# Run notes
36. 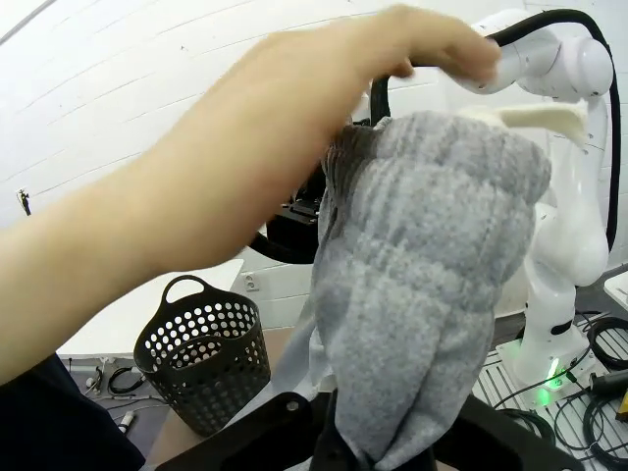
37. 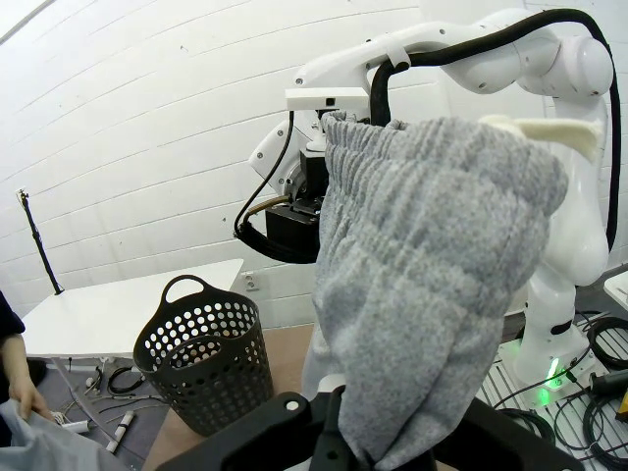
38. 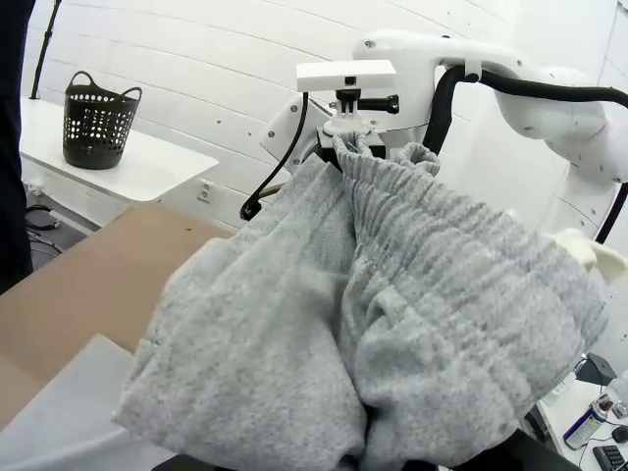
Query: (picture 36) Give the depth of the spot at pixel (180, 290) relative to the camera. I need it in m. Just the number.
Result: 1.20
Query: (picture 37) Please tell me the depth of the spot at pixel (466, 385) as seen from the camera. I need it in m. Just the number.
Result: 0.07
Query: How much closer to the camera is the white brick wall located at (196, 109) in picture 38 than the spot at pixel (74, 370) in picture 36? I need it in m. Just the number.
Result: 0.52
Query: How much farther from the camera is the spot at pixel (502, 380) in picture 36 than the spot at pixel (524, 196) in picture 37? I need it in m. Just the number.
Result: 0.66
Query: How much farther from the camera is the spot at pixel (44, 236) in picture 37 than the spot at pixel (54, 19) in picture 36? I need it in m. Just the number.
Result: 0.47
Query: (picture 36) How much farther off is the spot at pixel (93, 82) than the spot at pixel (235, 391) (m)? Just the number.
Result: 0.93
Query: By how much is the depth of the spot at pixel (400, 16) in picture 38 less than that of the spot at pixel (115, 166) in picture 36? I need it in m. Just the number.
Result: 0.26
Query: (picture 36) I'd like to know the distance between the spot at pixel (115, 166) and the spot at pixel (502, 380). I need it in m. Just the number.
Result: 1.90
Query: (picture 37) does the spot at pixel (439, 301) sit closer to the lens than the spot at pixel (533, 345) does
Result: Yes
